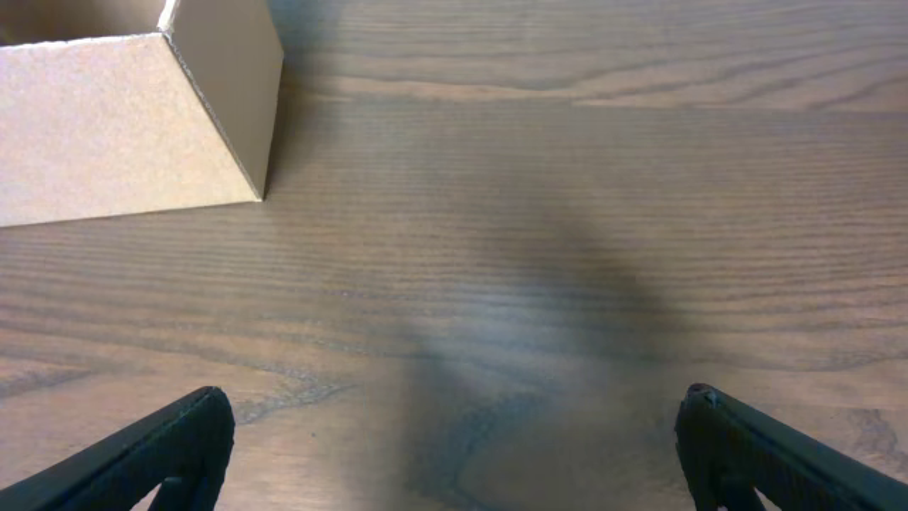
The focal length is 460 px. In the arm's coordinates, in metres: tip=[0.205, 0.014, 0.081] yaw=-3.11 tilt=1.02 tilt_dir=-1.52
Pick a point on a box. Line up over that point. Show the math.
Box: at (139, 78)
Spot straight below the gripper: (457, 485)
Offset right in the image: about -0.124 m
Offset up in the image: about 0.133 m
Image right, in the arm's axes = (cos(yaw), sin(yaw)) = (cos(-3.11), sin(-3.11)) = (-1.000, -0.032)
Image up, in the arm's axes = (-sin(yaw), cos(yaw)) = (0.032, -1.000)
Move = offset right * image right + offset up * image up = -0.124 * (-1.000, -0.032) + 0.133 * (0.032, -1.000) = (0.128, -0.129) m
Goal = tip + move = (0.205, 0.014) + (0.128, -0.129) = (0.333, -0.115) m
Length of the move = sqrt(0.128^2 + (-0.129)^2) = 0.182 m
Lined up before the move (within 0.02 m)? 0.182 >= 0.02, so no
